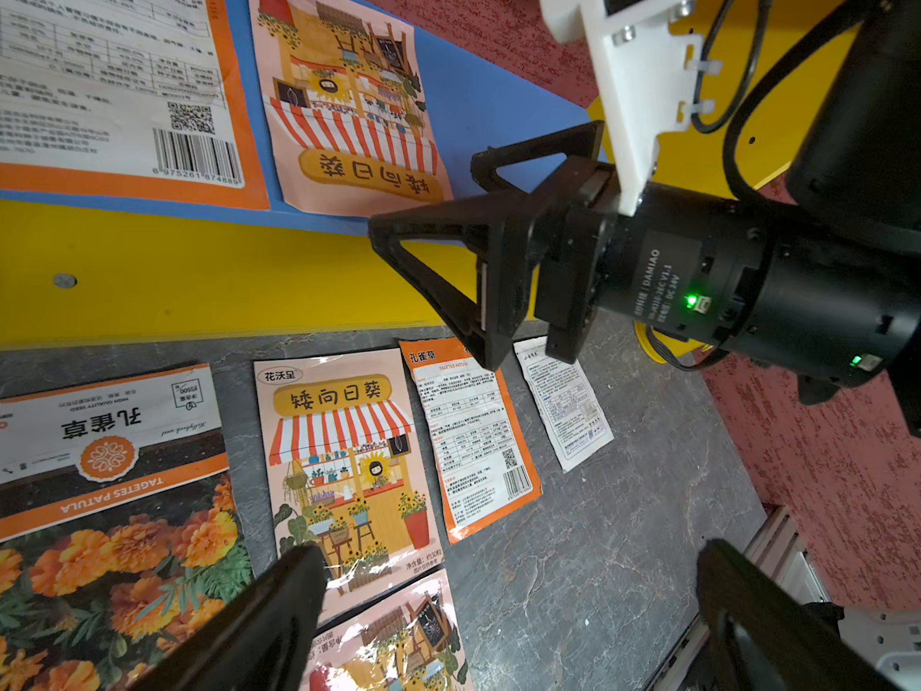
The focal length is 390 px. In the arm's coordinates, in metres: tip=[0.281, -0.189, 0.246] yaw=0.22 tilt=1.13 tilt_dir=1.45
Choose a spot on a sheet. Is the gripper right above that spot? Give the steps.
Sheet: at (356, 154)
Going straight down, the gripper lands at: (303, 584)
Error right in the image: about -0.051 m (measured parallel to the ground, though from here the point appears right of the landing spot)
Error up in the image: about 0.205 m
Image right, in the arm's axes = (cos(yaw), sin(yaw)) = (cos(0.22), sin(0.22)) = (0.976, 0.218)
Image up, in the arm's axes = (-sin(yaw), cos(yaw)) = (-0.218, 0.976)
Move = error right * image right + error up * image up = -0.051 * (0.976, 0.218) + 0.205 * (-0.218, 0.976) = (-0.094, 0.189) m
New position = tip + move = (0.281, -0.189) + (-0.094, 0.189) = (0.187, 0.000) m
Length of the move = sqrt((-0.094)^2 + 0.189^2) = 0.211 m
Lined up (within 0.02 m)? 0.211 >= 0.02, so no
